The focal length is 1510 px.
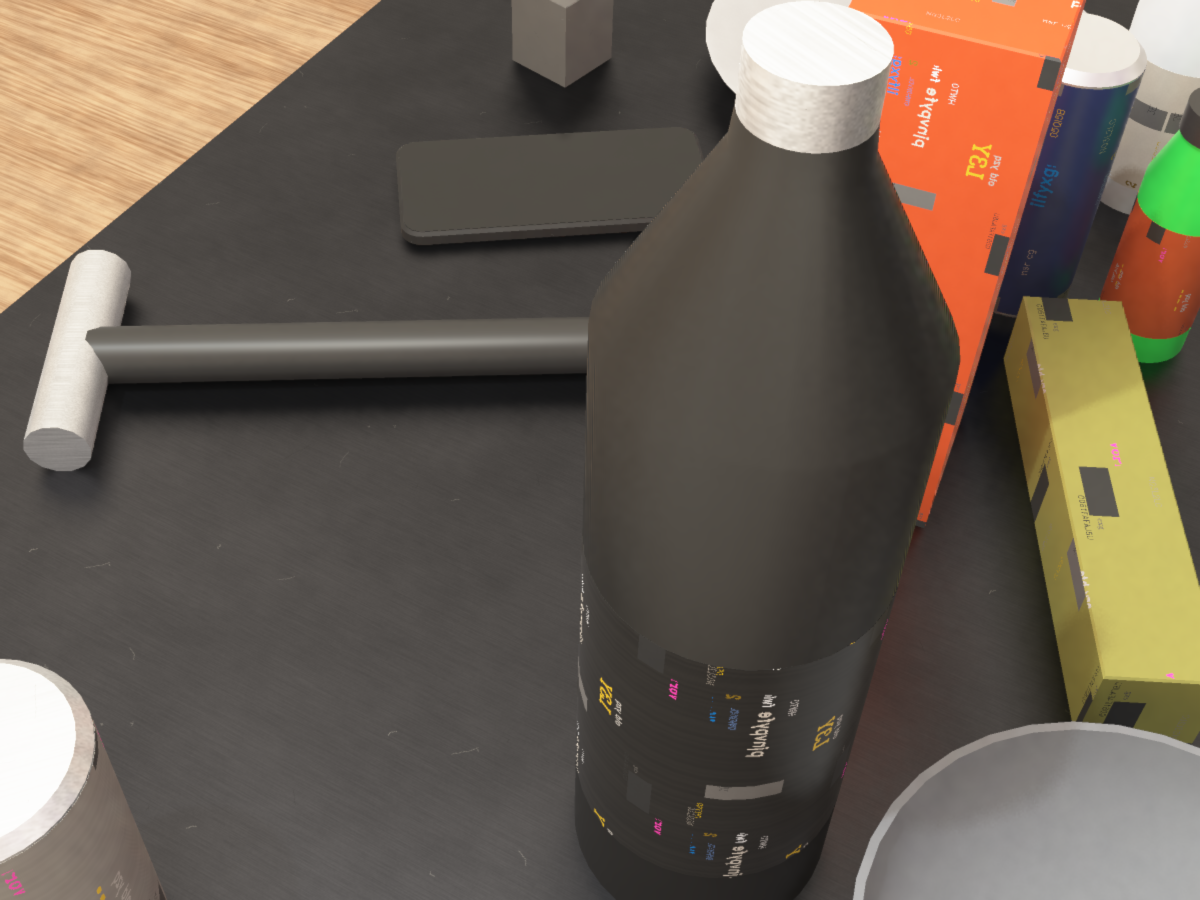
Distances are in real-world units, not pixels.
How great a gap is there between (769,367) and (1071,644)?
29.5cm

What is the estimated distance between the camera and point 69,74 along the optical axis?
7.810 ft

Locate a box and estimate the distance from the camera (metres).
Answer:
[1105,519], 0.574 metres

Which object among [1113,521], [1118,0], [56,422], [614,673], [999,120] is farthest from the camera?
[1118,0]

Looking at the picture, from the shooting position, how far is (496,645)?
576mm

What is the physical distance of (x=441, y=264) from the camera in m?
0.722

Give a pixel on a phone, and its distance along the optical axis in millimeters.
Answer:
[540, 184], 752 millimeters

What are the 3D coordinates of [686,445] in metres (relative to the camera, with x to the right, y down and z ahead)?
(0.019, -0.001, 0.332)

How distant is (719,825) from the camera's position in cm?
44.6

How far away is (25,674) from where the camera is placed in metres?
0.418

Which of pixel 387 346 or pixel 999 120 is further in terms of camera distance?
pixel 387 346

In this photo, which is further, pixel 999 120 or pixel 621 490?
pixel 999 120

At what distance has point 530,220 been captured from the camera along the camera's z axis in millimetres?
733

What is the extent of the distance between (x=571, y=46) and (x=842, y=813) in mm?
452

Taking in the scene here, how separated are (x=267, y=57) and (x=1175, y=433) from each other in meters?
2.032

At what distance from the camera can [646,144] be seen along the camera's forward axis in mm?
777

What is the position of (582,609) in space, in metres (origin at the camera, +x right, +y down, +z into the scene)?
(-0.005, 0.045, 0.428)

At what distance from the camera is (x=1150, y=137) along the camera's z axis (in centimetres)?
72.8

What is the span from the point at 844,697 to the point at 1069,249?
33.7 centimetres
